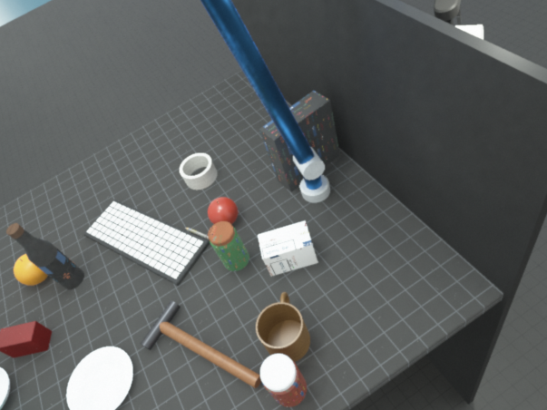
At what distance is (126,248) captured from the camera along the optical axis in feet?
3.720

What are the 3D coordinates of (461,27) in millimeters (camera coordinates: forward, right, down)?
(936, 388, -367)

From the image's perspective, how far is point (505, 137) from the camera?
623mm

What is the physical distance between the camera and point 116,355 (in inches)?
37.87

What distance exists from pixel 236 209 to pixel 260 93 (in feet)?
1.133

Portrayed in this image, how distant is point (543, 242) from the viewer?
172.0 centimetres

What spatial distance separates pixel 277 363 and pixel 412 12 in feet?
1.973

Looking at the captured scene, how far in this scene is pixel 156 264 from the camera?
1.081m

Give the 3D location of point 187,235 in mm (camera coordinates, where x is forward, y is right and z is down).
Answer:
(1113, -216, 76)

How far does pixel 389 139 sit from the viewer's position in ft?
3.025

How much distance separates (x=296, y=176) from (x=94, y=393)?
66.2cm

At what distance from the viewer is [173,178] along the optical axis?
1.278 m

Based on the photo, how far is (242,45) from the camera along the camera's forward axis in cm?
75.1

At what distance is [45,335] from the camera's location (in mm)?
1028

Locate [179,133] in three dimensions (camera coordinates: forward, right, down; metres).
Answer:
(1.396, -0.297, -0.223)

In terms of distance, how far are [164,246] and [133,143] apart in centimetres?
46.5

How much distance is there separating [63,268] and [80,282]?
0.243 feet
